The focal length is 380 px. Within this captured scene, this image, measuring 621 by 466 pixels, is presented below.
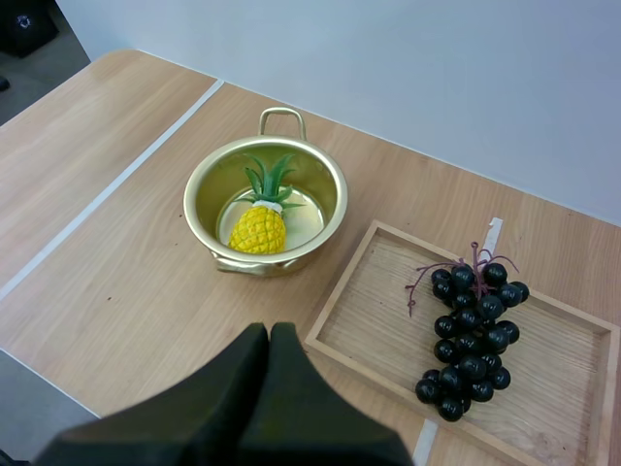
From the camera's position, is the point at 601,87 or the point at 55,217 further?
the point at 55,217

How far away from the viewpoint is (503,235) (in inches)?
17.40

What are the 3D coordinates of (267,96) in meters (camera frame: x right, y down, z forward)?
(-0.070, -0.214, 0.573)

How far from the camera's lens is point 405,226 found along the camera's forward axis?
44.9 centimetres

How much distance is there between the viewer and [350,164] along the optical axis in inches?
19.72

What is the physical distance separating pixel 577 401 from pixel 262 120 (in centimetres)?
42.1

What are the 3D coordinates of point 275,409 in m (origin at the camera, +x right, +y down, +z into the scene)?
(-0.006, 0.029, 0.063)

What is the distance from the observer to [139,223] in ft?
1.470

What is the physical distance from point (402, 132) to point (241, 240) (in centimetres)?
27.2

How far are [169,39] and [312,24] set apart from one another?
26.9 centimetres

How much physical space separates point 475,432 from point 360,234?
0.744 ft

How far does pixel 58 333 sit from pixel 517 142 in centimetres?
53.8

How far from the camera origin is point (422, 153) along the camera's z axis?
511 mm

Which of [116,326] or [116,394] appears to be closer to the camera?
[116,394]

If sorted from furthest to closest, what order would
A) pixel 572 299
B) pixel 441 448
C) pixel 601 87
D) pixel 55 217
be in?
pixel 55 217 > pixel 572 299 > pixel 601 87 > pixel 441 448

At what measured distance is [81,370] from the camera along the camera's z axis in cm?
35.8

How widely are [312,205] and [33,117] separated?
17.31 inches

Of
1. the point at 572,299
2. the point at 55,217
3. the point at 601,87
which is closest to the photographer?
the point at 601,87

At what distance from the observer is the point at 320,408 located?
0.064 meters

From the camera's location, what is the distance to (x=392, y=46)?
0.414m

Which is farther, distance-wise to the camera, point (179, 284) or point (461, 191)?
point (461, 191)

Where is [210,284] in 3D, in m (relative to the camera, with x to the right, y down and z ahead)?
(-0.111, 0.052, 0.407)

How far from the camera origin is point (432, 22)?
0.374m
